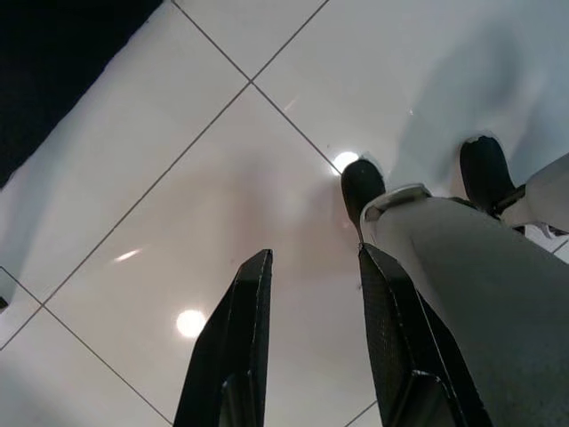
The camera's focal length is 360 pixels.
hey which is further back, point column 52, row 137 or point column 545, row 229
Answer in a sentence. -> As for point column 52, row 137 and point column 545, row 229, the farther away is point column 52, row 137.
At what distance from the camera does point column 393, row 355 appear? Give it in centimetres. Answer in a sentence. -> The distance from the camera to point column 393, row 355 is 7.7 cm.
Looking at this photo, what's the depth of point column 382, row 261? Give it in centimetres. Answer in a sentence. -> Seen from the camera, point column 382, row 261 lies at a depth of 9.6 cm.
Seen from the camera, which is farther off, point column 87, row 283 or point column 401, row 345? Answer in a sentence. -> Looking at point column 87, row 283 and point column 401, row 345, the one further back is point column 87, row 283.
Under 40 cm from the camera, point column 364, row 28? -> No.
Checking: how far is point column 545, row 229 from point column 401, row 345? Give it in centimetres. Answer in a sentence. -> The vector from point column 545, row 229 to point column 401, row 345 has a length of 51.3 cm.
